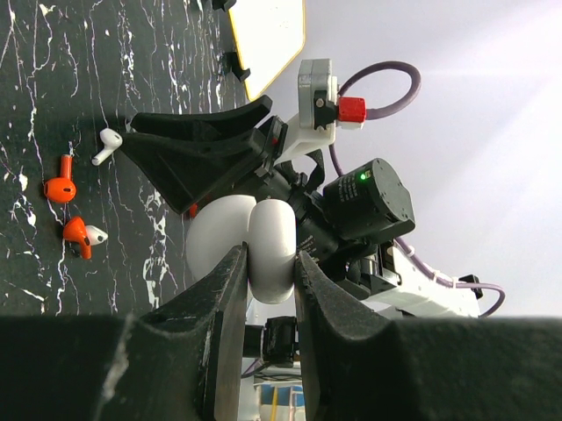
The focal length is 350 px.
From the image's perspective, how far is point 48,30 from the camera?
209mm

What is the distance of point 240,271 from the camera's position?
0.378ft

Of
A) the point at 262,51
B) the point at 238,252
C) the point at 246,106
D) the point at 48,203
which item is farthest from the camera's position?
the point at 262,51

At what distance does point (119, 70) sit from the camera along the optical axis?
28.6 centimetres

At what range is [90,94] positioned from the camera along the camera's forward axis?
0.249m

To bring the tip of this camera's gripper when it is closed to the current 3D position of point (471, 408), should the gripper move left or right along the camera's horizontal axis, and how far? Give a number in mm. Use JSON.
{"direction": "right", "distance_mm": 19}

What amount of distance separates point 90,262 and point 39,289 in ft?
0.154

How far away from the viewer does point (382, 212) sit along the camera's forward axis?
26.5 centimetres

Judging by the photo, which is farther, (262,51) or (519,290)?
(519,290)

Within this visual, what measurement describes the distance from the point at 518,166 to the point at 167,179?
0.832m

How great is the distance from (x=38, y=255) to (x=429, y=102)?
2.727 ft

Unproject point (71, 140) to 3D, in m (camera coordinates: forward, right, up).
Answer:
(0.229, -0.137, 0.049)

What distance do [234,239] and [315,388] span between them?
0.287 feet

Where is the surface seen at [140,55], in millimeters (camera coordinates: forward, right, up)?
(320, -126, 148)

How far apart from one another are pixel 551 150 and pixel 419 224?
330 mm

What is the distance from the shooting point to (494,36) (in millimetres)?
755

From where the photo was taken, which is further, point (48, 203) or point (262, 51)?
point (262, 51)

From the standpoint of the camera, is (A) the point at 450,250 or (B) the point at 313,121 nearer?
(B) the point at 313,121

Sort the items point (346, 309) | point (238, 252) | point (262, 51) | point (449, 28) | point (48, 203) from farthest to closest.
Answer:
point (449, 28) → point (262, 51) → point (48, 203) → point (238, 252) → point (346, 309)

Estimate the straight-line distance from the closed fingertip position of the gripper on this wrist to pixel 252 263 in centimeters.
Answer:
1.3

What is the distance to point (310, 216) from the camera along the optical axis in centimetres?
30.4

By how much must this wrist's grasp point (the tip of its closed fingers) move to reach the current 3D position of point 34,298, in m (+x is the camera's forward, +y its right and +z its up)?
(0.050, -0.139, -0.031)

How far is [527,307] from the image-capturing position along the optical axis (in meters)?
0.852

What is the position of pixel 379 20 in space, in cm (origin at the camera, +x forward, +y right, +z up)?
(78.5, 24.2, 44.3)

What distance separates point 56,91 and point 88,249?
10.4cm

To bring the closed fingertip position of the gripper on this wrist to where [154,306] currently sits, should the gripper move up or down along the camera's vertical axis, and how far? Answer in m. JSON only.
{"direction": "down", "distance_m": 0.077}

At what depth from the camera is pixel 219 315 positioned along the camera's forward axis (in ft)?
0.257
